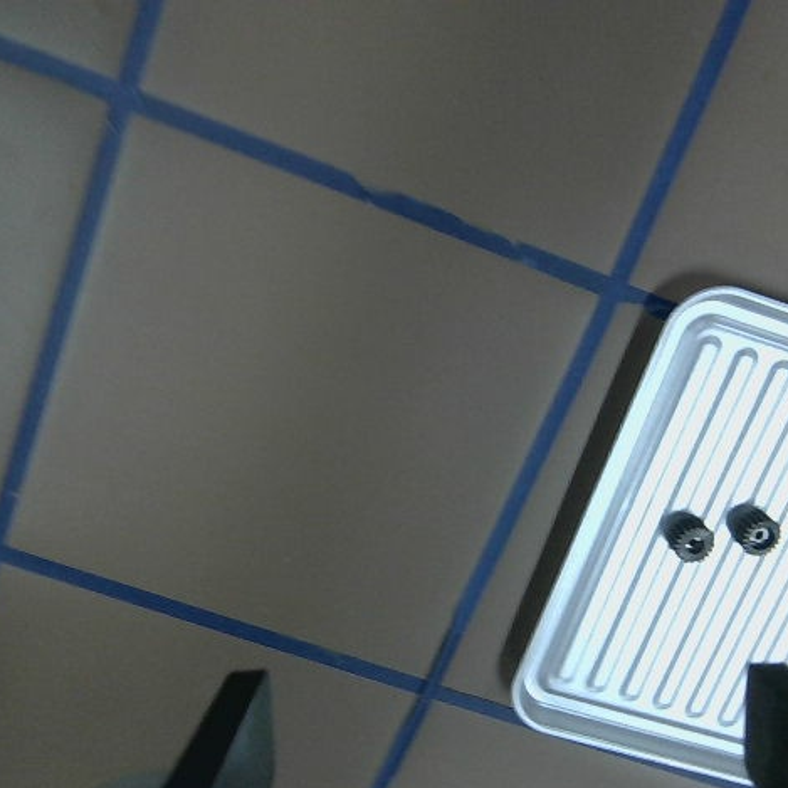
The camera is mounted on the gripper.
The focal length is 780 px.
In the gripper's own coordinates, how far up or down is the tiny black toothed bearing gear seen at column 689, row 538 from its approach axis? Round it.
4 cm down.
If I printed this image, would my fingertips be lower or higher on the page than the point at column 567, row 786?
Higher.
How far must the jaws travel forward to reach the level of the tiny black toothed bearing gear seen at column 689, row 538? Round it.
About 24 cm.
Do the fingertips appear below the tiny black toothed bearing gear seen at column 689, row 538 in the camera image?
Yes.
